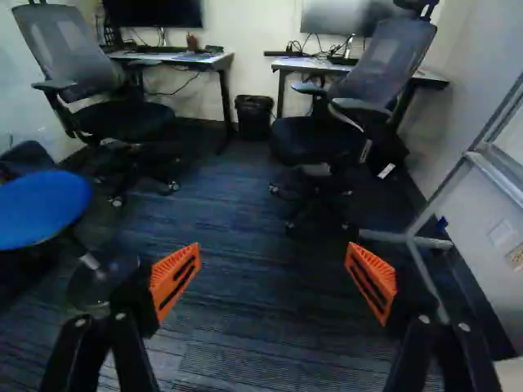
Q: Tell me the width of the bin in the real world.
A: 33 cm.
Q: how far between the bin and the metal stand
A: 161 cm.
